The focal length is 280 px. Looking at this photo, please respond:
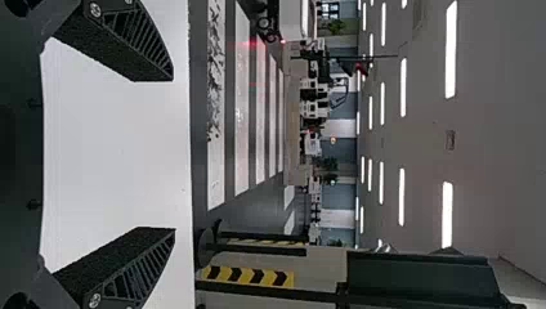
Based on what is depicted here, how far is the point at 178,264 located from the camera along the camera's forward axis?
587 mm

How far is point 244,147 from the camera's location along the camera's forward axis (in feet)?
11.659

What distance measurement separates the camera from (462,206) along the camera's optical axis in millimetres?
3390

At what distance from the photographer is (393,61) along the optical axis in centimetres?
707.0

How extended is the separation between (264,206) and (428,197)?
271.0 centimetres

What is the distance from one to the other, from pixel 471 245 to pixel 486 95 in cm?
167.8

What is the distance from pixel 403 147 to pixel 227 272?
5056 millimetres

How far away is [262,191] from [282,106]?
2565 millimetres

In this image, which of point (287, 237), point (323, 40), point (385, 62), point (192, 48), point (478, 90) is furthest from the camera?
point (323, 40)

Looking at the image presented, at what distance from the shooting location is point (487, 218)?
9.444ft

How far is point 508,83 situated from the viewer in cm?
259.9

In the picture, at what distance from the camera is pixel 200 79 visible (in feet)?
7.669

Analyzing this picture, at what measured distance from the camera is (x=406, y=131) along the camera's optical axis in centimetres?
588.9

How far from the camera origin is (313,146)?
9420 mm

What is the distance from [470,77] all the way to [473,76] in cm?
4.3

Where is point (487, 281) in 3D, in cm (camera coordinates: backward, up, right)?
(-138.1, -63.9, 104.6)

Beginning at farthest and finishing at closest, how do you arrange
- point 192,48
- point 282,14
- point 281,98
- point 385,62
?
point 385,62 > point 281,98 > point 282,14 > point 192,48

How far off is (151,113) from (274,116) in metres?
5.055

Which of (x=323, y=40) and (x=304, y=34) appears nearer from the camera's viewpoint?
(x=304, y=34)

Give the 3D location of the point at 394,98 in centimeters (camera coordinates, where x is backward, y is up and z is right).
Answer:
(-694.9, 136.8, 292.2)

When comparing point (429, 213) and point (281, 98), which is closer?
point (429, 213)

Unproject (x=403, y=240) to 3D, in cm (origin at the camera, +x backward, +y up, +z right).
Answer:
(-593.3, -185.3, 269.2)

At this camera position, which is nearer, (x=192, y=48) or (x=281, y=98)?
(x=192, y=48)
